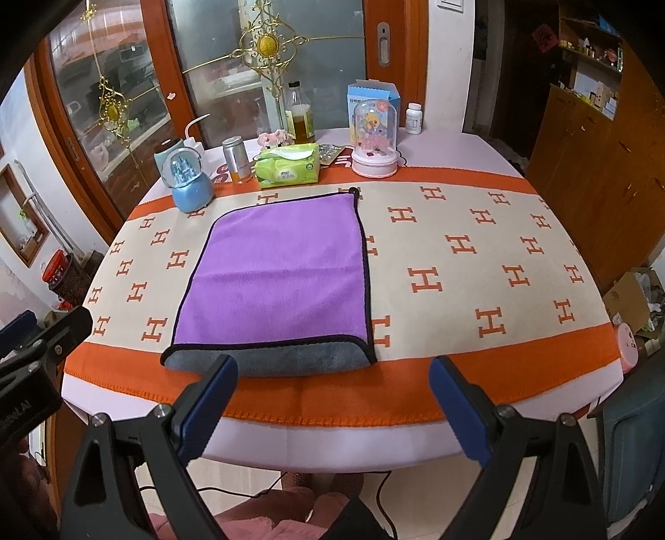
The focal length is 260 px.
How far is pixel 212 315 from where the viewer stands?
0.346m

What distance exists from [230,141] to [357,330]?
498 mm

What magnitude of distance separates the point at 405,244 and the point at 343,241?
10.2 cm

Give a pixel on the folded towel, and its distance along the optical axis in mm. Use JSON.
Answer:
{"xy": [276, 276], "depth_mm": 380}

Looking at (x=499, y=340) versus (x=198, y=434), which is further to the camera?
(x=499, y=340)

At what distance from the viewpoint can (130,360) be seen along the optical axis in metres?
0.311

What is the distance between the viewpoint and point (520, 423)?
0.060 m

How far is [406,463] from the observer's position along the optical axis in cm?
22.8

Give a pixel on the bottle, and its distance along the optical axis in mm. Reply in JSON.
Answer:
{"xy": [299, 111], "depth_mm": 573}

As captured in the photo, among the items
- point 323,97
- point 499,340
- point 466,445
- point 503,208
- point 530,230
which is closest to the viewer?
point 466,445

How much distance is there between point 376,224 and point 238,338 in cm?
29.7

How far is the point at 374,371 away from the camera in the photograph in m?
0.293

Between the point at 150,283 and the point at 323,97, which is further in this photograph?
the point at 323,97

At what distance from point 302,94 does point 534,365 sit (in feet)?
2.590

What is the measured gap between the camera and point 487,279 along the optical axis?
35.6 cm

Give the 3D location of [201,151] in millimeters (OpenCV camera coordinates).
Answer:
(-361, -367, 557)

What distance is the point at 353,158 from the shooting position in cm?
52.0

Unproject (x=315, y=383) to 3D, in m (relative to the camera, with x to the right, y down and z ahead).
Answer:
(-0.021, 0.118, 0.290)

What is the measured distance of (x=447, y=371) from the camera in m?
0.099
